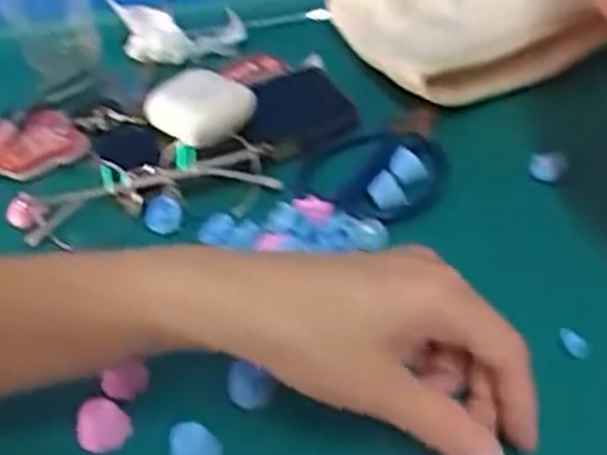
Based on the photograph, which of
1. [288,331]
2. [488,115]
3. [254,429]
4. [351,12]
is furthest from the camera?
[351,12]

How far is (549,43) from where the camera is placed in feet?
1.726

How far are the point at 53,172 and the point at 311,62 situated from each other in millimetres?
168

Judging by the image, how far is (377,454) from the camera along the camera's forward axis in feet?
1.138

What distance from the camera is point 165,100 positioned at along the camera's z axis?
522 mm

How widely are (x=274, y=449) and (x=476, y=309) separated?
4.37 inches

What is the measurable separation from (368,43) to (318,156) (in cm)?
11.6

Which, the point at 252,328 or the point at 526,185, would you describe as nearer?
the point at 252,328

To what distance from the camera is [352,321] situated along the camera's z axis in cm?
30.8

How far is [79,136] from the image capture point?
0.551 metres

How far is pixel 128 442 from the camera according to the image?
0.374 m

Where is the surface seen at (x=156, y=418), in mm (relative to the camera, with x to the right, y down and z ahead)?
(-61, 81, 379)

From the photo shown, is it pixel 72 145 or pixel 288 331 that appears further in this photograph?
pixel 72 145

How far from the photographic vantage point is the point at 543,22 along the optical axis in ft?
1.707

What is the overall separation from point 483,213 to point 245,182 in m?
0.130

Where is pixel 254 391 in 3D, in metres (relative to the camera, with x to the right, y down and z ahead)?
(-0.021, 0.070, 0.379)

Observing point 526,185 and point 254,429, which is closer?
point 254,429

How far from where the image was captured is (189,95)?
0.521 metres

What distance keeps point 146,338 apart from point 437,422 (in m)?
0.107

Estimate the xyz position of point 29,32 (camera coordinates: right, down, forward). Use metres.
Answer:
(-0.190, -0.137, 0.662)

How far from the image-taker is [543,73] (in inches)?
20.96

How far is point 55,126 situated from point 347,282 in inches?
11.98

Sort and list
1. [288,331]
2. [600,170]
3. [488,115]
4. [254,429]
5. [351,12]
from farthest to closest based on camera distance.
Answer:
1. [351,12]
2. [488,115]
3. [600,170]
4. [254,429]
5. [288,331]
